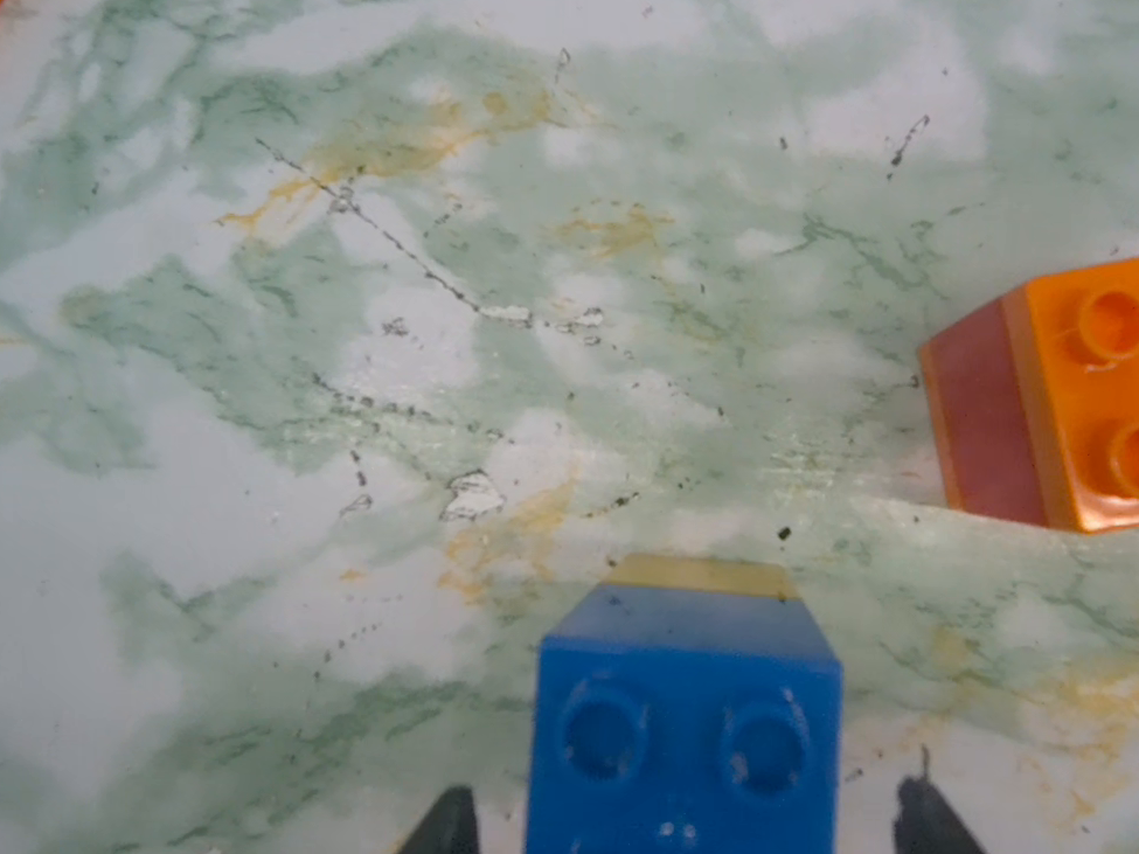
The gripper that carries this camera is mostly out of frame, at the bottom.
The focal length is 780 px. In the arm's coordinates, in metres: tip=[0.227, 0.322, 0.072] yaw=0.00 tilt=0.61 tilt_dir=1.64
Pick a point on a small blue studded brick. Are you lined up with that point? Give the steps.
Small blue studded brick: pixel (680, 766)
Spot straight below the gripper: (705, 838)
Offset right in the image ≈ -0.003 m
Offset up in the image ≈ 0.013 m
Image right, in the arm's axes = (cos(yaw), sin(yaw)) = (cos(0.00), sin(0.00)) = (1.000, 0.000)
Image up, in the arm's axes = (-sin(yaw), cos(yaw)) = (0.000, 1.000)
Move = offset right · image right + offset up · image up = -0.003 · (1.000, 0.000) + 0.013 · (0.000, 1.000) = (-0.003, 0.013) m
Target = tip + move = (0.227, 0.322) + (-0.003, 0.013) = (0.224, 0.335) m
Distance to move = √((-0.003)² + 0.013²) = 0.013 m
Lined up (within 0.02 m)? 0.013 < 0.02, so yes
